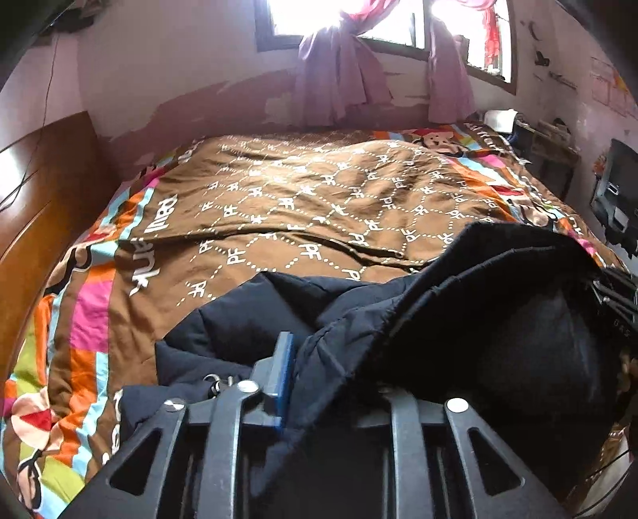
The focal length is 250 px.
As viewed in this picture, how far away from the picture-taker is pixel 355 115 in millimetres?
1002

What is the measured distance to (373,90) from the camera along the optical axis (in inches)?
36.03

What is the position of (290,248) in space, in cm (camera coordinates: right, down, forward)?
(-3.4, -4.2, 35.4)

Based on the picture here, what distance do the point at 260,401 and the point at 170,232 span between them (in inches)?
18.43

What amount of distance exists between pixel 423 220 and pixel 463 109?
1.236m

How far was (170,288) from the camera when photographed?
0.335 metres

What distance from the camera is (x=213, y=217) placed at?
0.431 m

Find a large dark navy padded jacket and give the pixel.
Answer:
[479, 319]

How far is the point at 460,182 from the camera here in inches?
18.93

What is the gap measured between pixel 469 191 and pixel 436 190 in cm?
8.4

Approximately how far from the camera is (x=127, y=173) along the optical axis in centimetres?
95.0

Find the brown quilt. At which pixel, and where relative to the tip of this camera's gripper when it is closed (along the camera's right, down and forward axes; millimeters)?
[319, 208], offset (10, -166, 319)

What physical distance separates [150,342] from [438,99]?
1.562m

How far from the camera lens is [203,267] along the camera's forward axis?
0.339m

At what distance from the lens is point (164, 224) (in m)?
0.495

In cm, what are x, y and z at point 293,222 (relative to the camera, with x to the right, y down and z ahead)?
(-3.4, -9.2, 40.4)

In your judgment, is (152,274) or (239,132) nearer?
(152,274)

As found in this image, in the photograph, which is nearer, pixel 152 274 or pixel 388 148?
pixel 152 274

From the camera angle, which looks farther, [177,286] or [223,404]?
[177,286]
